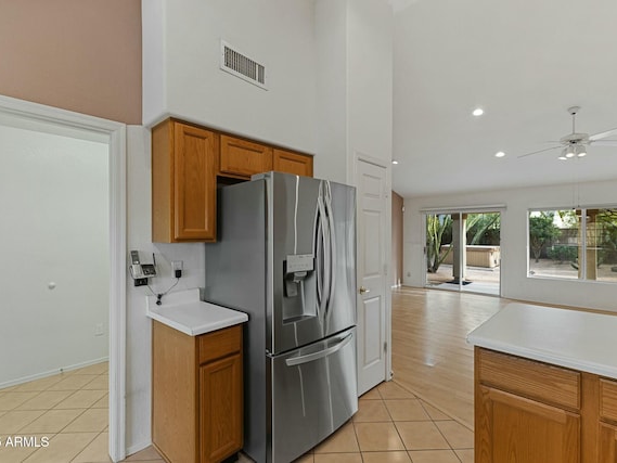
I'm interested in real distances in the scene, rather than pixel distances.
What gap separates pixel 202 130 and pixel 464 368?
11.2 ft

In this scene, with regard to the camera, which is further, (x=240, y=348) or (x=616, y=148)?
(x=616, y=148)

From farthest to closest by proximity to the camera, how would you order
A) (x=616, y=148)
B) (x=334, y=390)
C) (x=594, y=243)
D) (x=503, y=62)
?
1. (x=594, y=243)
2. (x=616, y=148)
3. (x=503, y=62)
4. (x=334, y=390)

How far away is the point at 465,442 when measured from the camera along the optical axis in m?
1.94

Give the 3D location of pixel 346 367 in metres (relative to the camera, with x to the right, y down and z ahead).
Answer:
(0.28, 0.99, 2.12)

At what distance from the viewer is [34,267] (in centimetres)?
288

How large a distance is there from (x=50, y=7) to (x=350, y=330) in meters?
2.77

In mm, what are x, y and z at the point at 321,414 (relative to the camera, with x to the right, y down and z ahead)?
(90, 1208, 1930)

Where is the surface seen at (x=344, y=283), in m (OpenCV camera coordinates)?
(0.27, 0.38, 2.14)

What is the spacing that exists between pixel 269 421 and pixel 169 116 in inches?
76.5

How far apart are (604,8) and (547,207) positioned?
4367 millimetres

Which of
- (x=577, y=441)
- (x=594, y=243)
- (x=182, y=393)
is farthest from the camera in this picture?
(x=594, y=243)

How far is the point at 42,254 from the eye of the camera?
2.93 m

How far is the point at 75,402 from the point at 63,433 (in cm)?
42

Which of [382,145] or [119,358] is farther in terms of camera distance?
[382,145]

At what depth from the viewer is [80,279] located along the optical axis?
124 inches

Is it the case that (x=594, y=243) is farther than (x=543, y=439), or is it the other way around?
(x=594, y=243)

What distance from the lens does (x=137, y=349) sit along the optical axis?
202cm

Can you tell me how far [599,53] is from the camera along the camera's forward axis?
2.97 meters

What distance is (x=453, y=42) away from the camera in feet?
10.5

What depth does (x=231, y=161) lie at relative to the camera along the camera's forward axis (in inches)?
85.5

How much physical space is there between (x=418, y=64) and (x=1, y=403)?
5320 millimetres

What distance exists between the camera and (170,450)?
182 centimetres
